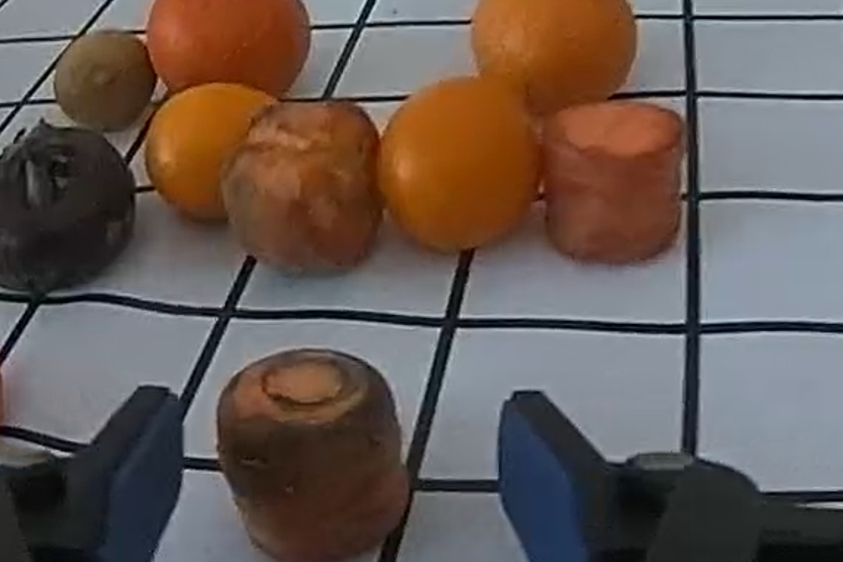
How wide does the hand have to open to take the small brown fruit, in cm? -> 2.8 cm
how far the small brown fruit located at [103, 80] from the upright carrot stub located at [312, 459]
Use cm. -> 15.1 cm
